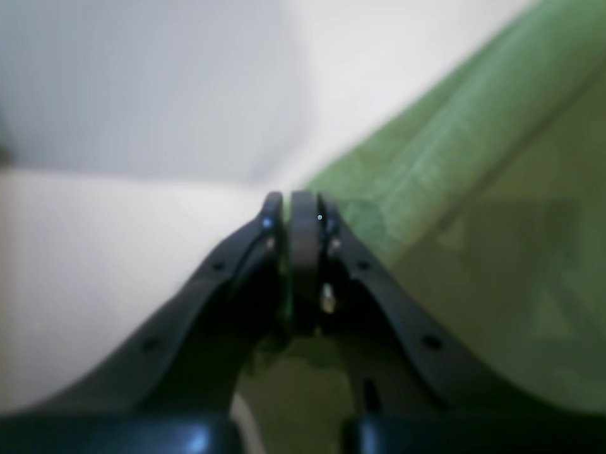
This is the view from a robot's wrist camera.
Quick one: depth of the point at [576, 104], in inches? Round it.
I'd say 6 inches.
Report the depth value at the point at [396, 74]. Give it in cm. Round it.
Maybe 16 centimeters.
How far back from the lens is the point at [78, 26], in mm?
Estimated at 191 millimeters.
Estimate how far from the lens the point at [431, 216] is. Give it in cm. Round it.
Somewhere near 15 centimeters.
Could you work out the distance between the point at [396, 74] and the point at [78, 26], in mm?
That's roughly 178 millimeters.
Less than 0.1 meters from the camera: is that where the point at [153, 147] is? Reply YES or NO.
NO
